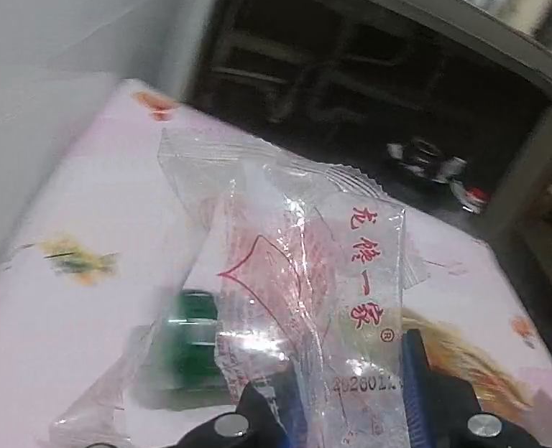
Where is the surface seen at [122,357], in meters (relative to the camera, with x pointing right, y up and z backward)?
(-0.112, -0.093, -0.291)

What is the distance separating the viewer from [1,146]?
0.953 feet

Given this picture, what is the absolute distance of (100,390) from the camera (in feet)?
0.868

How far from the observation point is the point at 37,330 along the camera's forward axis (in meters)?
0.280

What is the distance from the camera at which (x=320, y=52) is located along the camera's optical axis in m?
1.443

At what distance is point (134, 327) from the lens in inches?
12.41

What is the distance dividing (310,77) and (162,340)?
1.341m

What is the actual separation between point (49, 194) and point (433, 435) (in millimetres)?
412

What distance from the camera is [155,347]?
0.306m

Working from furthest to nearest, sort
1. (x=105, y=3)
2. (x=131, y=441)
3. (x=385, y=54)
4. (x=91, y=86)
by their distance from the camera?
(x=385, y=54), (x=91, y=86), (x=105, y=3), (x=131, y=441)

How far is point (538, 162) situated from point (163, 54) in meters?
1.001

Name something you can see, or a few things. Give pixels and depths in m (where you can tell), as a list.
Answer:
- pink table (20, 296): 0.296 m
- clear plastic wrapper (300, 275)

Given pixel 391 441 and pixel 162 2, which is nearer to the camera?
pixel 391 441

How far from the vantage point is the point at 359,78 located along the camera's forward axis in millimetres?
1448

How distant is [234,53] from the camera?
5.080ft

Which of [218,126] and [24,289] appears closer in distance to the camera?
[24,289]

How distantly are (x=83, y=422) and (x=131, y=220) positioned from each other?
0.204m

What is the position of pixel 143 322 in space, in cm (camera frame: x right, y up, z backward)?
(-10.3, -7.4, -32.2)
